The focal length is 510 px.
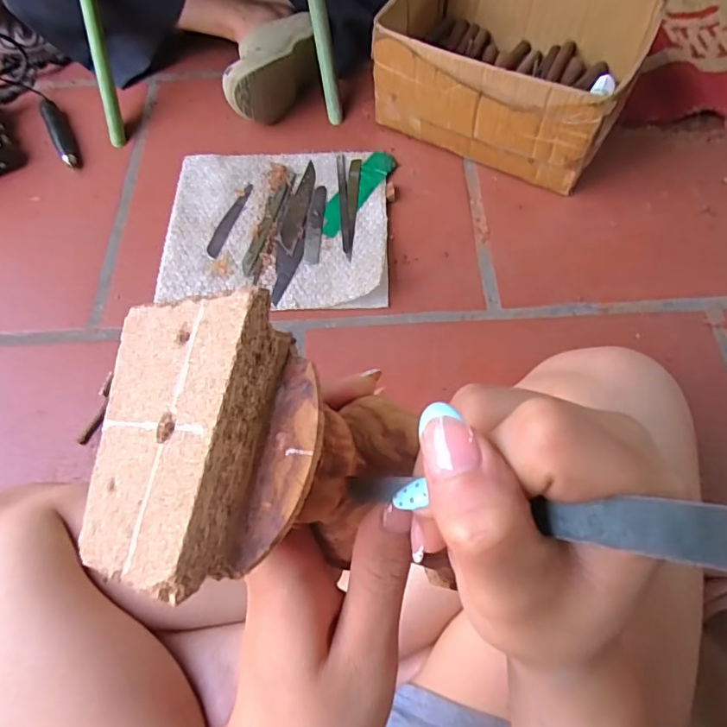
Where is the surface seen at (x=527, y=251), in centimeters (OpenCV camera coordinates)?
(22.2, -15.1, 68.5)

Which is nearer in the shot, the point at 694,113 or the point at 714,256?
the point at 714,256

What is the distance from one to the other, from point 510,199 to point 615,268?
0.572ft

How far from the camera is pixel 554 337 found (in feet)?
2.021

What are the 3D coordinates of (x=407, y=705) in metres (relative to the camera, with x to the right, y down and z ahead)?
(0.032, 0.244, 0.363)

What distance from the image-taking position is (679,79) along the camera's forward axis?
791 mm

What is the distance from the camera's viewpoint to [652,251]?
672 mm

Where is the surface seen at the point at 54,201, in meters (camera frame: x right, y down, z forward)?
(-0.473, -0.248, 0.777)

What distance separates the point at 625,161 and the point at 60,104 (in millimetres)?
937

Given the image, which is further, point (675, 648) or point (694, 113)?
point (694, 113)

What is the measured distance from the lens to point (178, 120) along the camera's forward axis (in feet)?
2.818

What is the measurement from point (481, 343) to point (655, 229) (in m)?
0.302

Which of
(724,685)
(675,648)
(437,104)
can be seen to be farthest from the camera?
(437,104)

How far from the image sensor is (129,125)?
89.0cm

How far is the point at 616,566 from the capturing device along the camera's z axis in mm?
133

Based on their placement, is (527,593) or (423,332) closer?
(527,593)

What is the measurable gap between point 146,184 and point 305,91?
11.84 inches

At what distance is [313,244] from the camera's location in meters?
0.703

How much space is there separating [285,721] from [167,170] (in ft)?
2.683

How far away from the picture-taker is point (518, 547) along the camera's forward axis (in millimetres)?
115

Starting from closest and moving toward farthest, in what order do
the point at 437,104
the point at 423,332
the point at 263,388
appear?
1. the point at 263,388
2. the point at 423,332
3. the point at 437,104

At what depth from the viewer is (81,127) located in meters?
0.854

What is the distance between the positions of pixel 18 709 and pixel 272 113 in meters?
0.797
